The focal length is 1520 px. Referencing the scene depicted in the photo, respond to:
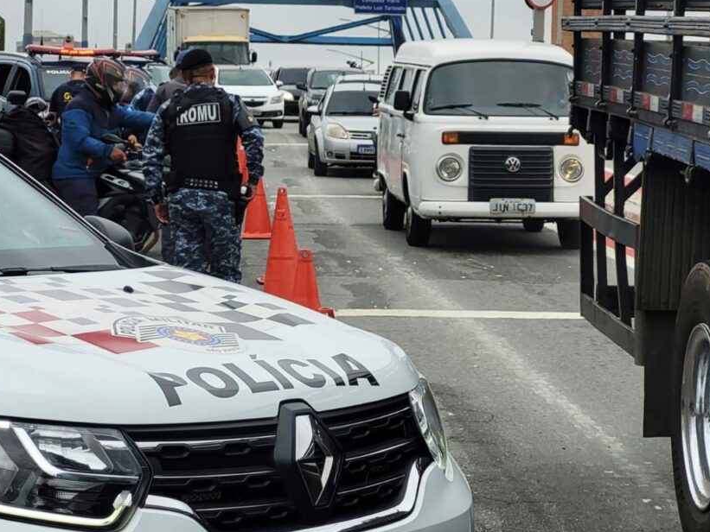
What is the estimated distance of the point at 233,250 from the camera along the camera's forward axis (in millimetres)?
9804

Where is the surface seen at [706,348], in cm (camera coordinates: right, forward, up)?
(120, 523, -28)

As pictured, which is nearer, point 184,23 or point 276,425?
point 276,425

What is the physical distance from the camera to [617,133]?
23.0 ft

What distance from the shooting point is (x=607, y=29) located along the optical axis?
22.8 feet

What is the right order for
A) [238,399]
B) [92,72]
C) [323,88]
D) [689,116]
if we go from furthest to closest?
[323,88] > [92,72] > [689,116] > [238,399]

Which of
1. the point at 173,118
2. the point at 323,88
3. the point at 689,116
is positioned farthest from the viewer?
the point at 323,88

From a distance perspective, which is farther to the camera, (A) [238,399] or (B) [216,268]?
(B) [216,268]

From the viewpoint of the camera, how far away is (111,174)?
13143mm

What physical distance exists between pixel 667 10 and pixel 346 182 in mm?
18691

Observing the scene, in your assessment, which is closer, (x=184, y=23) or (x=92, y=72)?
(x=92, y=72)

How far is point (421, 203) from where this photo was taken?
50.0 ft

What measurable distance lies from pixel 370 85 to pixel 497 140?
11.6 m

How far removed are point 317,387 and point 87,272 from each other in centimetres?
116

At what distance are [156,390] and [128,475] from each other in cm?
21

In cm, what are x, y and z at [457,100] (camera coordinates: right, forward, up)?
(106, 1564, 170)

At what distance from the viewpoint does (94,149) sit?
11599 millimetres

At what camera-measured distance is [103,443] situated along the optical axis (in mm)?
3198

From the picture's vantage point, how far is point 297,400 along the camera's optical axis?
347 centimetres

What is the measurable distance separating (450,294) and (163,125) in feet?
11.8

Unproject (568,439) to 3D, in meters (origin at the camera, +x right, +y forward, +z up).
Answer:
(1.02, 7.30, -0.83)

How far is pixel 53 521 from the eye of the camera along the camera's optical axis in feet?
10.2

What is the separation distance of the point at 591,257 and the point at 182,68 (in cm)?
314
